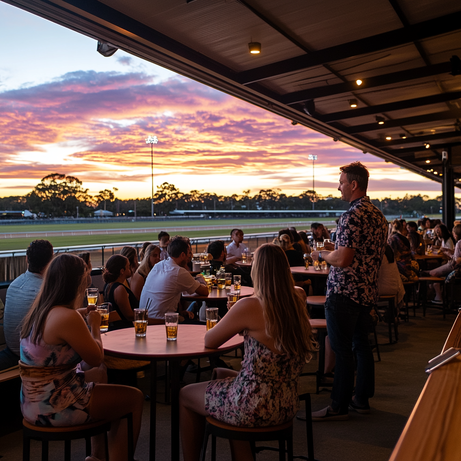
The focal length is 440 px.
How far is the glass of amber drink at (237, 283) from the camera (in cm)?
427.0
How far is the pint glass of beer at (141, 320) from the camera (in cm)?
290.4
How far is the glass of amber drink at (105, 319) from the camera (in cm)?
287.7
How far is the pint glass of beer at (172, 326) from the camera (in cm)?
278.3
